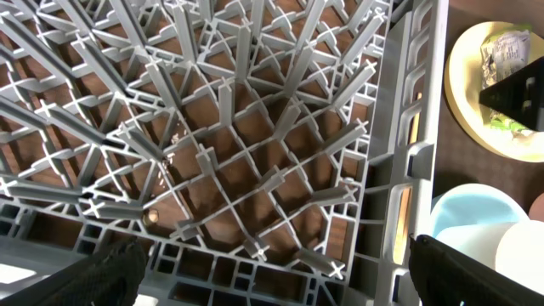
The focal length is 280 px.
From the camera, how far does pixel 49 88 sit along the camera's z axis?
0.27 meters

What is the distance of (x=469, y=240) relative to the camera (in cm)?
22.8

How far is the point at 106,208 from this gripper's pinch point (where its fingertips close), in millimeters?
169

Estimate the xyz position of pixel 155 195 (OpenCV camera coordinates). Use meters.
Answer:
(-0.111, 0.039, 0.257)

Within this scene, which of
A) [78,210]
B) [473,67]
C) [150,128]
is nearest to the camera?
[78,210]

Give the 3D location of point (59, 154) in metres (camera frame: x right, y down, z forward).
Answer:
(-0.191, 0.001, 0.243)

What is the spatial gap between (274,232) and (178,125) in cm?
14.1

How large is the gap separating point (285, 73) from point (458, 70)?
0.22 metres

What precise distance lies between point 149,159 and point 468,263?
24.0cm

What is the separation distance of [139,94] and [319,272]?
24.0 centimetres

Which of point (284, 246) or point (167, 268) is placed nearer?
point (167, 268)

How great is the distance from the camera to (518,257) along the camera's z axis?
0.21 m

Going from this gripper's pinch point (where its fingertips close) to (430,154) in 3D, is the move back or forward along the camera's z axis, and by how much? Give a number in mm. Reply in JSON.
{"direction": "forward", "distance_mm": 114}

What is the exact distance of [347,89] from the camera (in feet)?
0.85

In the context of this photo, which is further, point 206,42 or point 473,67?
point 473,67

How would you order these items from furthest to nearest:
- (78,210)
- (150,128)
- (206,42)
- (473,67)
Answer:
(473,67) → (206,42) → (150,128) → (78,210)

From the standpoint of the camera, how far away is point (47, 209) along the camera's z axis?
0.764ft

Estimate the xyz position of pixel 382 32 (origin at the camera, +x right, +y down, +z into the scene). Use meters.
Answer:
(0.132, -0.146, 0.333)

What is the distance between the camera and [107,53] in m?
0.27

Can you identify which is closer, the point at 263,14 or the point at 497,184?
the point at 263,14

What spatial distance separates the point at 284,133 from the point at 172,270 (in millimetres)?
157

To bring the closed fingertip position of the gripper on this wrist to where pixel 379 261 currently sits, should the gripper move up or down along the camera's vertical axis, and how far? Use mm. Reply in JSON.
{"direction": "down", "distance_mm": 53}

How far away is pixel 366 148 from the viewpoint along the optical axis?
0.957 ft

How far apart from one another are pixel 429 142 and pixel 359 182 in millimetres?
88

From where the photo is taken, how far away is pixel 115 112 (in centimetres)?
26.4

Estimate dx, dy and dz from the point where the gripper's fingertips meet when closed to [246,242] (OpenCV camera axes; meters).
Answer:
(-0.024, 0.048, 0.158)

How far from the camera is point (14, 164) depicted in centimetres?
24.7
